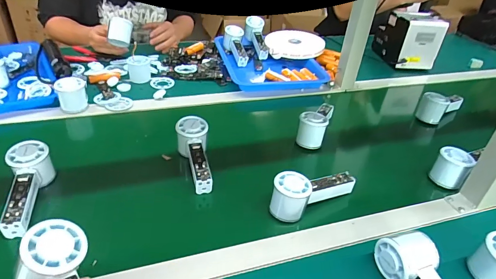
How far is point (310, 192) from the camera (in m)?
0.531
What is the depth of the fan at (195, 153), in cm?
60.6
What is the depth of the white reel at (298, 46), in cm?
102.5
